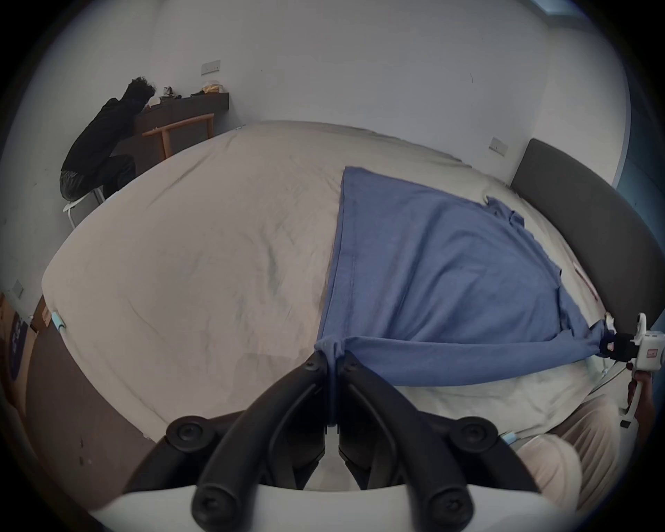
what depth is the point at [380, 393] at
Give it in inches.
2.6 inches.
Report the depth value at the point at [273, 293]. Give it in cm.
19.4 centimeters.
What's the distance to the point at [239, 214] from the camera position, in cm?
27.9 centimeters.
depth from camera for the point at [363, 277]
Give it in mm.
221 millimeters.
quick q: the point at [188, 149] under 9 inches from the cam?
Nope.
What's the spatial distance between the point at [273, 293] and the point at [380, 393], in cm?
15.2 centimeters.
